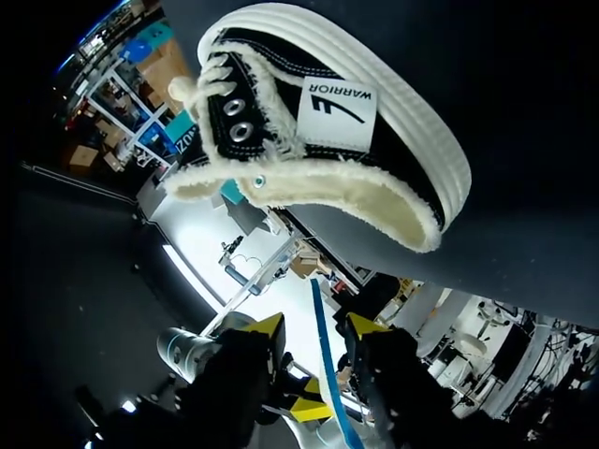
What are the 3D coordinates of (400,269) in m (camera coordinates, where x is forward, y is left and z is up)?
(0.317, -0.154, -0.055)

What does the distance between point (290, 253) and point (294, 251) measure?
3.7 centimetres

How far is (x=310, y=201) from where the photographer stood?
15.1cm

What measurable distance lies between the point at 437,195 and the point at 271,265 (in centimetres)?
161.6

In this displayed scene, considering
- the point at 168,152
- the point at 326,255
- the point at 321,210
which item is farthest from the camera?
the point at 168,152

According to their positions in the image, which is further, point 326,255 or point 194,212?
point 194,212

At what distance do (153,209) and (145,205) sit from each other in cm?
21.6

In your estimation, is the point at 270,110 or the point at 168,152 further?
the point at 168,152

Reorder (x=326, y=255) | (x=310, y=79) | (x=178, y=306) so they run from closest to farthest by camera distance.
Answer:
(x=310, y=79), (x=326, y=255), (x=178, y=306)

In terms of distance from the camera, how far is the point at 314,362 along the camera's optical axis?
11.151ft

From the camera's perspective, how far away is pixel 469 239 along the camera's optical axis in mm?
125

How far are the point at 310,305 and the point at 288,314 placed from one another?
0.418 m

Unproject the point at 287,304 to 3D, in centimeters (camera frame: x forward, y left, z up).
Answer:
(326.0, 41.9, -114.1)

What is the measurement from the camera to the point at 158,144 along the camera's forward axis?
194.3 cm

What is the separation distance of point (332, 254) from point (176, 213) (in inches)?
120.62

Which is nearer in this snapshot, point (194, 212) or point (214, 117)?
point (214, 117)

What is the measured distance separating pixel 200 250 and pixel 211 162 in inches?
141.18

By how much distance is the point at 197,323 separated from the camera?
2.893m

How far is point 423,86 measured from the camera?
6.8 cm

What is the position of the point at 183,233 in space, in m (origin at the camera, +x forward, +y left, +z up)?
(3.005, 2.307, 0.094)

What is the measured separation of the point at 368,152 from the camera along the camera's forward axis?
3.27 inches

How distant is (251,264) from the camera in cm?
314.5

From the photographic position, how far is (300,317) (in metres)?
3.321
